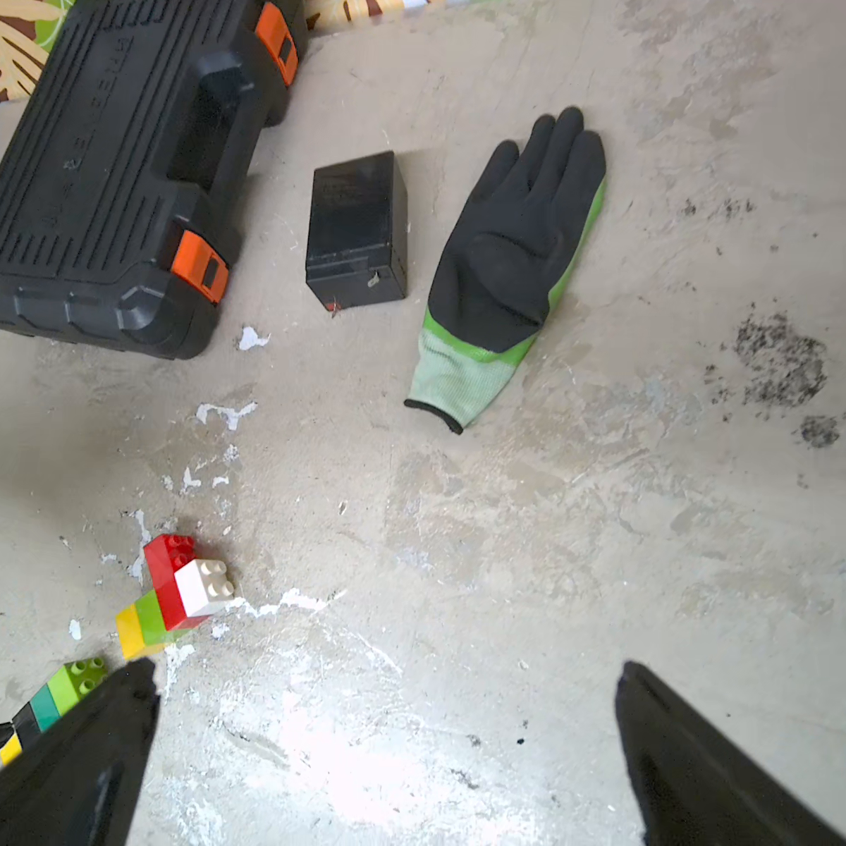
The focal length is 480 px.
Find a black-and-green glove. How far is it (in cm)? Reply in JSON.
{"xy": [536, 198], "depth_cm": 35.0}
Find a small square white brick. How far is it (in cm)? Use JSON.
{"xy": [202, 583], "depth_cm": 34.2}
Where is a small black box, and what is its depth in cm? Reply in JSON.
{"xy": [357, 221], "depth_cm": 36.2}
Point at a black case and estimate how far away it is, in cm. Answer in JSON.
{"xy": [160, 89], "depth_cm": 43.2}
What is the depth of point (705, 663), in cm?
26.8
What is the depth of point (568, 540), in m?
0.305
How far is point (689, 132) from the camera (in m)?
0.351
